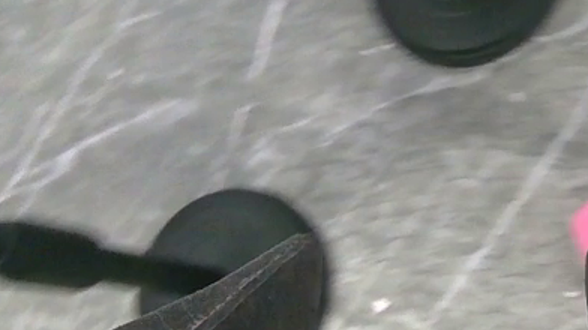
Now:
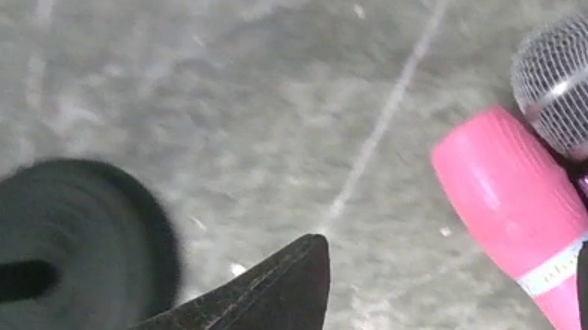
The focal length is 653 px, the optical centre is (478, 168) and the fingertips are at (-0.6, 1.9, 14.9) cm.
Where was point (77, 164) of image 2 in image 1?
[257, 196]
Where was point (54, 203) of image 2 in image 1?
[230, 224]
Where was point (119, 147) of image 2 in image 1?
[295, 186]
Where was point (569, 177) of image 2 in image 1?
out of view
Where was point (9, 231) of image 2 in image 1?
[190, 244]
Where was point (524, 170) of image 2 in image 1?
out of view
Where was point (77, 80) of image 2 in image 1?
[271, 128]
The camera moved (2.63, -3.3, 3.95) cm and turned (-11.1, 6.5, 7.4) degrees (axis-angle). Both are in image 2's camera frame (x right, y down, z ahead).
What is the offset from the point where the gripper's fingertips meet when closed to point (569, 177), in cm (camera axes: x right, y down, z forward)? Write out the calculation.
In image 1: out of view, so can't triangulate
Estimated depth ≈ 25.4 cm
Right of the camera = (x - centre x) × depth / focal length = (569 - 478) × 25.4 / 653 = 3.5 cm
Down from the camera = (y - centre y) × depth / focal length = (177 - 168) × 25.4 / 653 = 0.4 cm
From the fingertips = (right, down, depth) - fingertips = (3.5, 0.4, 25.4) - (-0.6, 1.9, 14.9) = (4.1, -1.5, 10.5) cm
Between the fingers? no
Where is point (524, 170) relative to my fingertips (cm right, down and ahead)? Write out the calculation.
In image 1: out of view, so can't triangulate
Estimated depth ≈ 24.4 cm
Right of the camera = (x - centre x) × depth / focal length = (524 - 478) × 24.4 / 653 = 1.7 cm
Down from the camera = (y - centre y) × depth / focal length = (170 - 168) × 24.4 / 653 = 0.1 cm
From the fingertips = (right, down, depth) - fingertips = (1.7, 0.1, 24.4) - (-0.6, 1.9, 14.9) = (2.3, -1.8, 9.5) cm
Between the fingers? no
